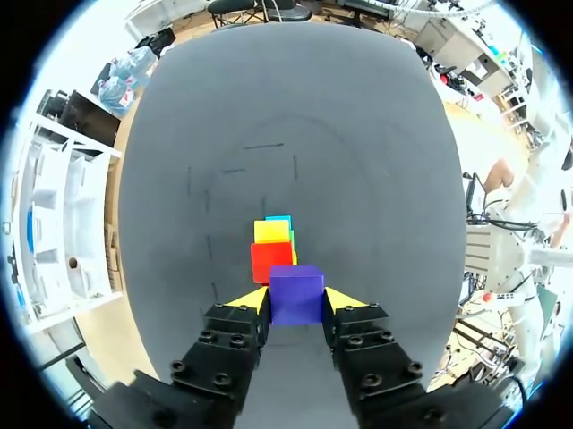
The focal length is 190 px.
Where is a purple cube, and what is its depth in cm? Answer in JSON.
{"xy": [295, 285], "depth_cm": 9.5}
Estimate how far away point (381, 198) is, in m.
0.257
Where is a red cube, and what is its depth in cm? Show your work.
Position in the image: (267, 255)
Opposite edges: (251, 264), (292, 261)
Apparent span = √((292 - 251)² + (264 - 261)²) = 41 px
True span ≈ 3.0 cm
Distance = focal length · true span / apparent span = 190 · 3.0 / 41 = 13.9 cm
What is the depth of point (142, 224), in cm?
24.5
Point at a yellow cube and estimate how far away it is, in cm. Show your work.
Position in the image: (269, 231)
Opposite edges: (254, 232), (289, 231)
Apparent span = √((289 - 254)² + (232 - 231)²) = 35 px
True span ≈ 3.0 cm
Distance = focal length · true span / apparent span = 190 · 3.0 / 35 = 16.3 cm
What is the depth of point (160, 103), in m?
0.255
